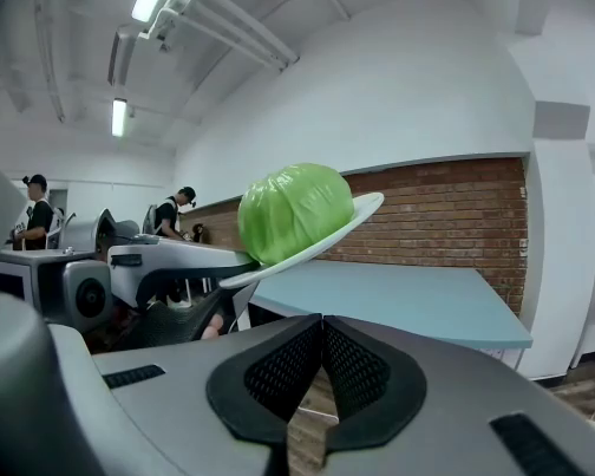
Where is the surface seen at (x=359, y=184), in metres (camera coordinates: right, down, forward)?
(0.441, -0.383, 1.189)

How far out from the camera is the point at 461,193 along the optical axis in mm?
765

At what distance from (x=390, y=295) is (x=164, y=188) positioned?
5.059 metres

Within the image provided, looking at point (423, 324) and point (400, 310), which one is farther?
point (400, 310)

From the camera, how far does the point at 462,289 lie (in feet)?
1.740

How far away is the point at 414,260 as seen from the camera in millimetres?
979

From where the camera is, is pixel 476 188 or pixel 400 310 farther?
pixel 476 188

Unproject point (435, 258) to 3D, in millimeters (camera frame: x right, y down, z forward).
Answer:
(832, 136, 896)

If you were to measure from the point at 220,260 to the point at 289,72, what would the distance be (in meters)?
2.087

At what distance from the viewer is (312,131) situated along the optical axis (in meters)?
1.264

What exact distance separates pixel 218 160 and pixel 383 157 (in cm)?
215.7

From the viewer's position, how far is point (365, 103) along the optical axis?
3.168 feet

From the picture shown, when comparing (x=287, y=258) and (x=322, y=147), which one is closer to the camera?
(x=287, y=258)

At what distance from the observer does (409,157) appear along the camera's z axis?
84.6cm

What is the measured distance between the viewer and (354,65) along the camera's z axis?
963mm

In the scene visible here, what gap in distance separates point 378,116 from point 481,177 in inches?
29.49

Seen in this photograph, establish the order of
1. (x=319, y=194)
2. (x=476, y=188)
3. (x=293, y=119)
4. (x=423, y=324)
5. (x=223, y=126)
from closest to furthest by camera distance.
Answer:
(x=319, y=194) < (x=423, y=324) < (x=476, y=188) < (x=293, y=119) < (x=223, y=126)

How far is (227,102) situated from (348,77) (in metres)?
1.989

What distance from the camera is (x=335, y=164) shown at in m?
1.160

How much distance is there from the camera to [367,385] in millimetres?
63

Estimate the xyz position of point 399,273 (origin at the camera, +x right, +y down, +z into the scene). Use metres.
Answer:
(0.563, 0.206, 0.888)

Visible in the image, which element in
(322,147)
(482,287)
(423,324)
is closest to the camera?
(423,324)

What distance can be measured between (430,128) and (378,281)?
0.923 m
